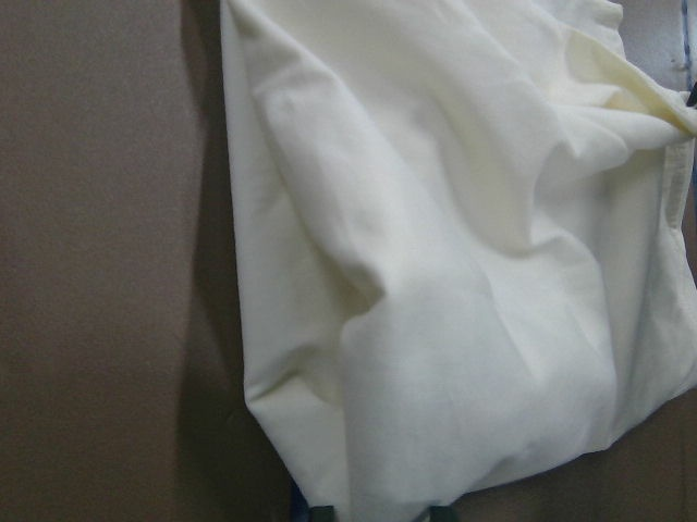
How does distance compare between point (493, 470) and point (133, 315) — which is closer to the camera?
point (133, 315)

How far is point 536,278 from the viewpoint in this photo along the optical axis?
0.724 feet

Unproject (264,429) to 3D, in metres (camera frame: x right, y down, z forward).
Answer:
(-0.026, 0.050, 0.153)

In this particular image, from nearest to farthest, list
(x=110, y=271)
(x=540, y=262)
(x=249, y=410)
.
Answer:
(x=110, y=271) → (x=249, y=410) → (x=540, y=262)

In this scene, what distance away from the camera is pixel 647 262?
289mm

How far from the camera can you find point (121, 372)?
135 mm

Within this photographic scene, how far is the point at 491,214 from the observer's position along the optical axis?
0.688 feet

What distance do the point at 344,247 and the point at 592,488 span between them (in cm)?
24.1

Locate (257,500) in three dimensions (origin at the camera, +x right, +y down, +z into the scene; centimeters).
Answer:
(-2.8, 7.3, 15.7)

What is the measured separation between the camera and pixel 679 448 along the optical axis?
0.370 m

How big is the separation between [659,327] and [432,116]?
20.8 cm

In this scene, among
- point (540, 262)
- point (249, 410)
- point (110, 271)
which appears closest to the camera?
point (110, 271)

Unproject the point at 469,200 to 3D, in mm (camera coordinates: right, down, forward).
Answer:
(49, -26, 206)

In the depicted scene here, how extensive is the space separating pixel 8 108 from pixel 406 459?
0.459ft

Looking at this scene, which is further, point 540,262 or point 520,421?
point 540,262

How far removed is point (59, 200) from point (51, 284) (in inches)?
0.85

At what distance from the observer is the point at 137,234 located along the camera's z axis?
141mm

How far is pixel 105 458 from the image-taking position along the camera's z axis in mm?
131

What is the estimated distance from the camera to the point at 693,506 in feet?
1.243

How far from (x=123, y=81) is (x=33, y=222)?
0.047 metres

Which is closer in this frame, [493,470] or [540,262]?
[493,470]

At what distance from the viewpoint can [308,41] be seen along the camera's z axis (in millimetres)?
171
